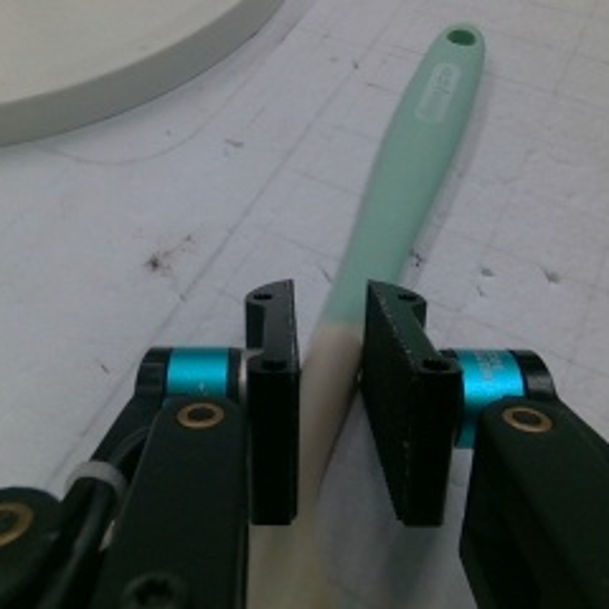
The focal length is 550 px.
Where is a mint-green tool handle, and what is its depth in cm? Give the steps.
Location: (419, 145)
Edge pixels: (375, 164), (438, 191)
Span in pixels = sqrt((438 - 375)^2 + (191 - 164)^2) = 69 px
True span ≈ 1.7 cm
Depth = focal length * true span / span in pixels = 550 * 1.7 / 69 = 13.6 cm
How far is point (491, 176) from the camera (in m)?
0.138
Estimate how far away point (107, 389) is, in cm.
11.2
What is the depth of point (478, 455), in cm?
6.9
